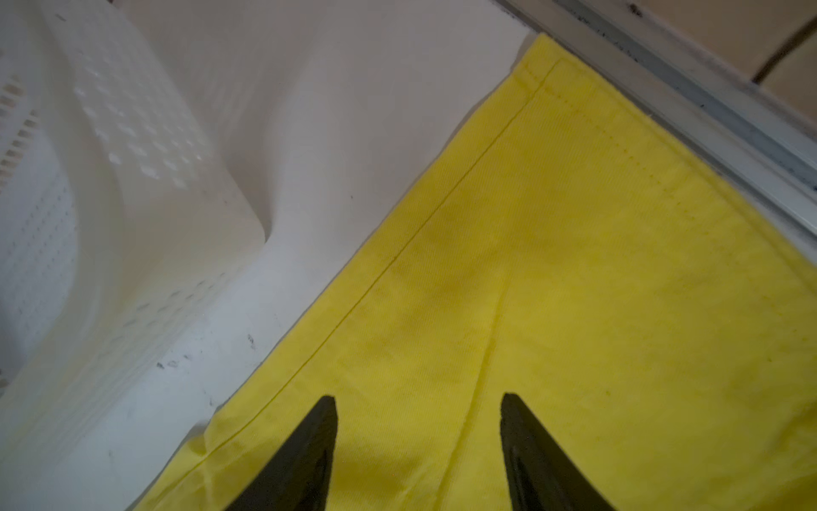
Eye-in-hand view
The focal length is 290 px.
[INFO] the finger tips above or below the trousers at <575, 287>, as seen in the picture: Below.
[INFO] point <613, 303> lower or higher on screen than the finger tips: Higher.
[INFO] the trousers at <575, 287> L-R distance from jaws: 77 millimetres right.
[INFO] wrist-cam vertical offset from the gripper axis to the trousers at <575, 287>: 12 millimetres up.
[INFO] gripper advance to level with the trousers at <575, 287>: 55 millimetres.
